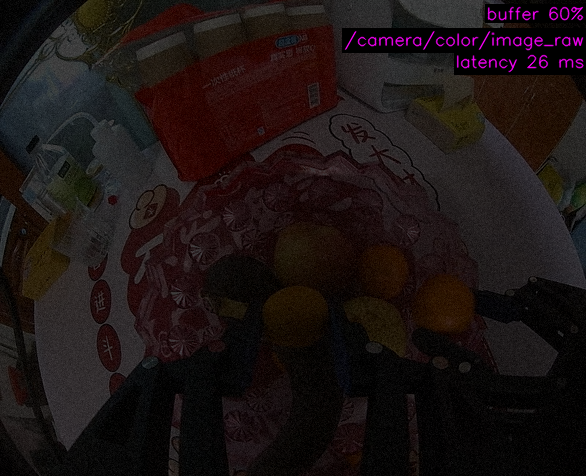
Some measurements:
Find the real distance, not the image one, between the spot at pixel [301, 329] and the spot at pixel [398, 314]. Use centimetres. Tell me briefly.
Somewhere around 8.7 centimetres.
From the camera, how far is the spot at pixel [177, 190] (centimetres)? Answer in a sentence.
The depth is 28.2 centimetres.
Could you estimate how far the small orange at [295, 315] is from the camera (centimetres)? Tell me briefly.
10.3 centimetres or so.
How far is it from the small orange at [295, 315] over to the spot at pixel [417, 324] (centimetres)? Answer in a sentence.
My estimate is 8.8 centimetres.
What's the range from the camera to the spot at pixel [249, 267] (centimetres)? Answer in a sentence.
The spot at pixel [249, 267] sits about 16.4 centimetres away.
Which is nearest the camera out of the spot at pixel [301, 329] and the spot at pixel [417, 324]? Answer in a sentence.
The spot at pixel [301, 329] is the nearer one.
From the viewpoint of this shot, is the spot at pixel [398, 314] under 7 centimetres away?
No
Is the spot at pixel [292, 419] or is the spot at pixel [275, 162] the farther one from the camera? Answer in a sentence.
The spot at pixel [275, 162] is deeper.
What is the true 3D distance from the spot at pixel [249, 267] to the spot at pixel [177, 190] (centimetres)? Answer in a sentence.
The distance is about 19.9 centimetres.
